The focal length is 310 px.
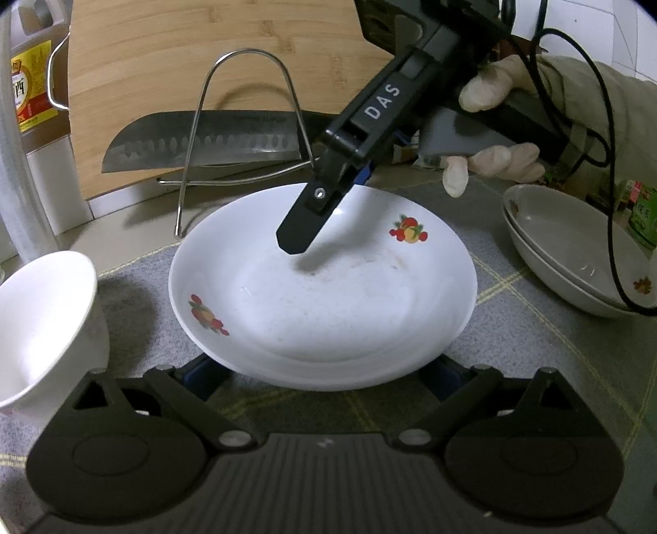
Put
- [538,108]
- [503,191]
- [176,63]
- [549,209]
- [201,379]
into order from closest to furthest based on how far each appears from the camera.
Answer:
[201,379]
[538,108]
[176,63]
[549,209]
[503,191]

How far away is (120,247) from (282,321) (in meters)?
0.185

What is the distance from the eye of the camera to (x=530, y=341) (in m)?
0.161

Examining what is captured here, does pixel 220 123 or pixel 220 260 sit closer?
pixel 220 260

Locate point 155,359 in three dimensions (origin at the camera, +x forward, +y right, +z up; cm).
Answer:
(14.8, -9.5, -4.7)

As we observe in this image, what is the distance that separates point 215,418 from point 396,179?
0.326 metres

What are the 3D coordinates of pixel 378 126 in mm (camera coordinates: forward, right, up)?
(106, 20, 57)

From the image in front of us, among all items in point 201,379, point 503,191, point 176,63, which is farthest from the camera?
point 503,191

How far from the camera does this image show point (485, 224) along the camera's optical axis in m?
0.268

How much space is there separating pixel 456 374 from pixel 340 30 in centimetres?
32.6

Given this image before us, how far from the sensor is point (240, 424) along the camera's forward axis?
4.92 inches

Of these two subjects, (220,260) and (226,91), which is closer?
(220,260)

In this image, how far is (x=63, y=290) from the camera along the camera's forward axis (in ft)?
0.436

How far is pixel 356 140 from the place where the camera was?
108mm

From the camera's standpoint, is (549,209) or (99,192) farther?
(549,209)

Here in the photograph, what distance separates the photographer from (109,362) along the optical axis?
142mm

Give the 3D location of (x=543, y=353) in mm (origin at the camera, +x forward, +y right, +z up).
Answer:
(153, 139, -50)

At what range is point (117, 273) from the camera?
202mm

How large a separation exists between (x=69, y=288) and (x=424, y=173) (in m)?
0.382

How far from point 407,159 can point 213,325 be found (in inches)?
13.40

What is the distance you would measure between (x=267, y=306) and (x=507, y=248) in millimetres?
212

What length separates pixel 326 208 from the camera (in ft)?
0.470

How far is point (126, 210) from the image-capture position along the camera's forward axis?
11.41 inches
